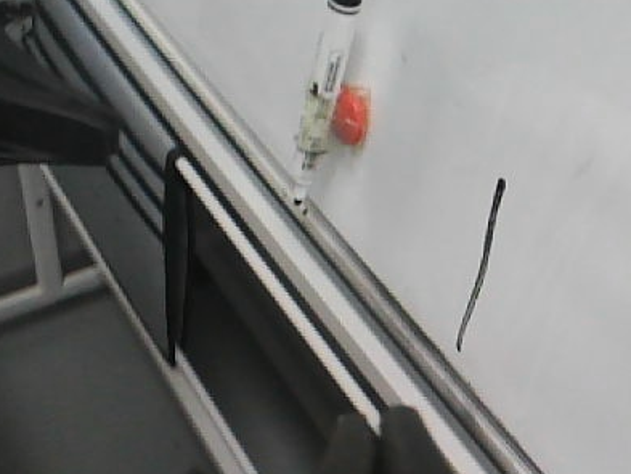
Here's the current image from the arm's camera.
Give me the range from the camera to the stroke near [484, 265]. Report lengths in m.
about 0.349 metres
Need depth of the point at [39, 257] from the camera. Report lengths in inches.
about 51.9 inches
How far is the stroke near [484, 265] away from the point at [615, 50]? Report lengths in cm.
about 12.2 centimetres
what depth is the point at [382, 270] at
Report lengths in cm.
about 42.5 centimetres
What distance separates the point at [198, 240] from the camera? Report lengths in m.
about 0.695 metres
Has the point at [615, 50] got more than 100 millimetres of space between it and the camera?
yep
